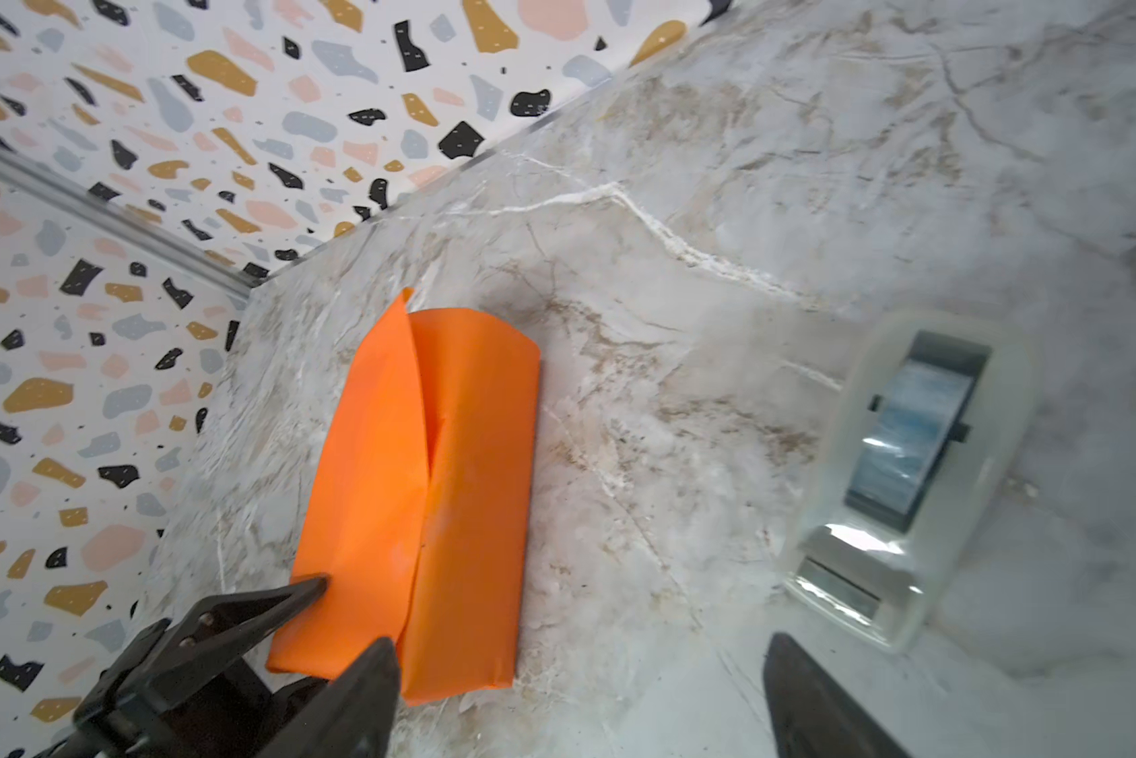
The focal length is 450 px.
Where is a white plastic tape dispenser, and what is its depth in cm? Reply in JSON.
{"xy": [944, 380], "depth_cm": 14.8}
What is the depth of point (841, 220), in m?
0.25
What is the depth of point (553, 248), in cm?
37.3
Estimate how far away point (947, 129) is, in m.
0.23
